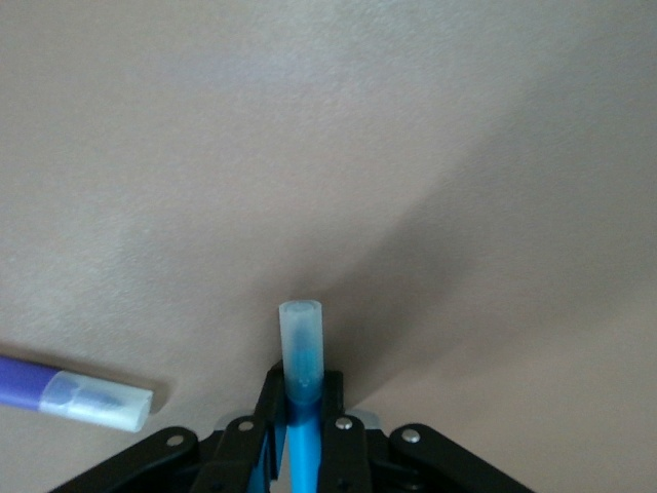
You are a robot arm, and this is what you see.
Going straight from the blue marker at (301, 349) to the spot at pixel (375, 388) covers 4.2 cm.
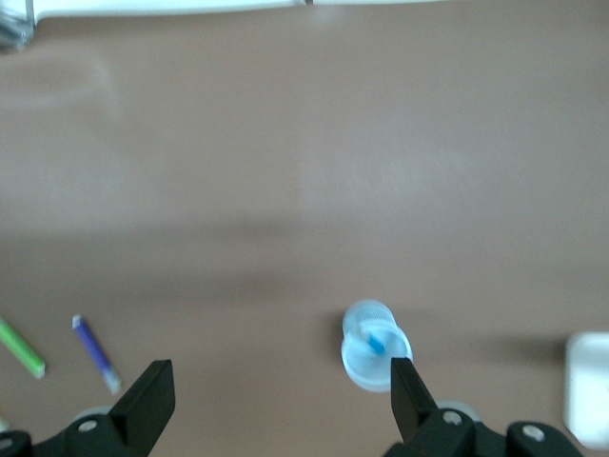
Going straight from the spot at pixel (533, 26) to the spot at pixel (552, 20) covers 2.6 cm.
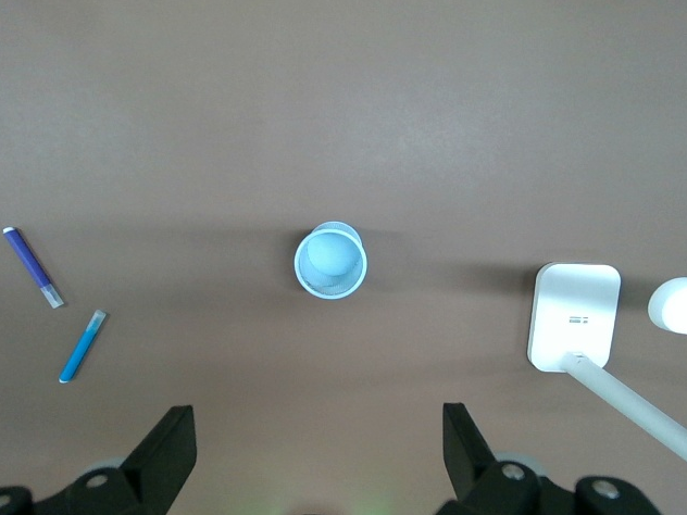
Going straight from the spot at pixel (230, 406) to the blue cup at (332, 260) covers 29.1 cm.
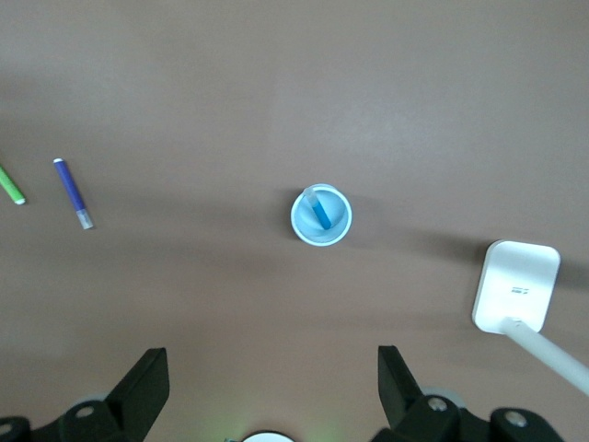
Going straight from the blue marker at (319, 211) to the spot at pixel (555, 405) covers 57.5 cm.
